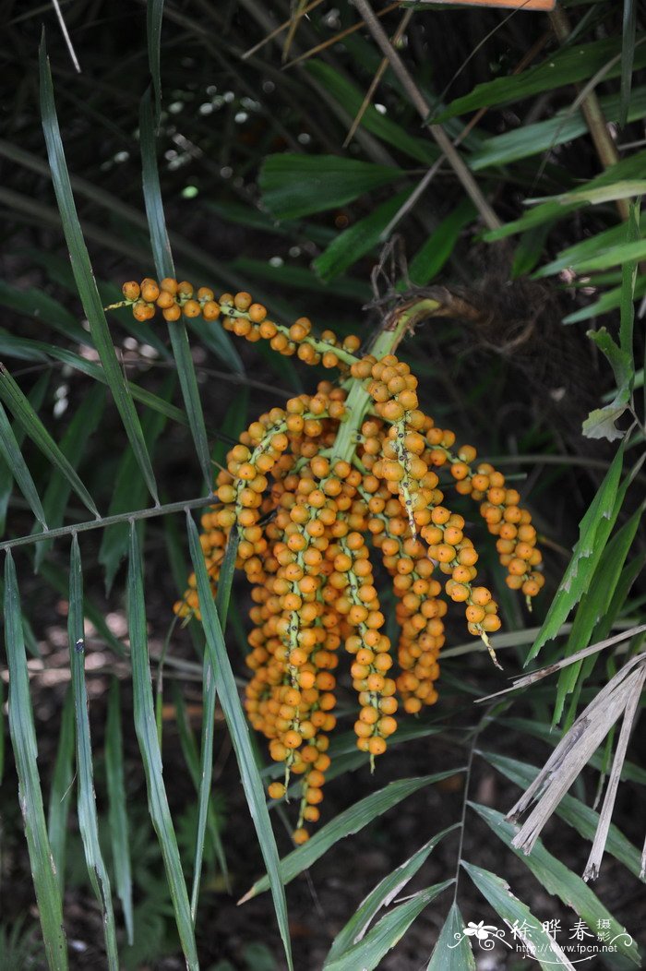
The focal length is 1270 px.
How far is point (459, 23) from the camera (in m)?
1.34
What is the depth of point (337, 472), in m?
0.96
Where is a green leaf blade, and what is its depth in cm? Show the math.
Pixel: (155, 754)
Edge pixels: (132, 525), (190, 968)
Size in the image = sqrt((190 - 132)^2 + (968 - 525)^2) = 447 px
True size ≈ 33.0 cm
Distance from the camera = focal length * true size / size in the image = 1270 * 33.0 / 447 = 93.8 cm
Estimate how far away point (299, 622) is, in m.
0.94
